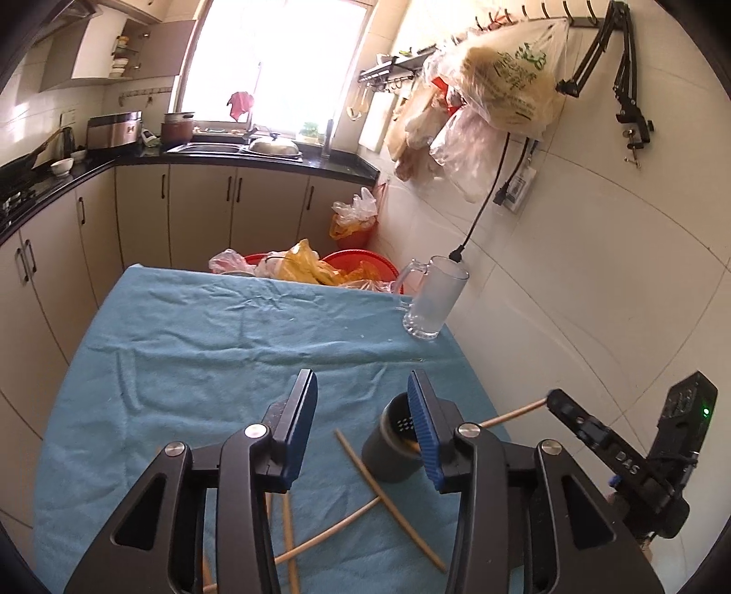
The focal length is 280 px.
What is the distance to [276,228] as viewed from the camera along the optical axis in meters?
1.397

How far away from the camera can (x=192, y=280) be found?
0.474 meters

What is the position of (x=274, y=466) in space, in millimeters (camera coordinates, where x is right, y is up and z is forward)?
(-26, -46, 68)

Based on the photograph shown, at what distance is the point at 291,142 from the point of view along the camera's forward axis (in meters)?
1.366

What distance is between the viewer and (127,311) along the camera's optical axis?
0.355 m

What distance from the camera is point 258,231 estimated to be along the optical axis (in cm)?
138.1

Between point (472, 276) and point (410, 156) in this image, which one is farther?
point (410, 156)

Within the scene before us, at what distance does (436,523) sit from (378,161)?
4.969 ft

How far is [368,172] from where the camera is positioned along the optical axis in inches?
56.21

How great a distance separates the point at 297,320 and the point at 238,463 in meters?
0.433

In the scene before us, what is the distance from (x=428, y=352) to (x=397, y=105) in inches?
49.81

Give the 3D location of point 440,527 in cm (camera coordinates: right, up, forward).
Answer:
(9.5, -27.5, 25.5)

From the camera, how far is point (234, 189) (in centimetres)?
120.7

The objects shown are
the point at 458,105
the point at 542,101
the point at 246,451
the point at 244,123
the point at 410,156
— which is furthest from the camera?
the point at 244,123

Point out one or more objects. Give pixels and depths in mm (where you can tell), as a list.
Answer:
- dark utensil holder [388,456]: 265 mm
- blue cloth [205,348]: 371 mm
- wooden chopstick [516,414]
- glass mug [434,298]

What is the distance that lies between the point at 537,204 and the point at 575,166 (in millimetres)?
132

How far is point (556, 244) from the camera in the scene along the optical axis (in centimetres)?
46.0
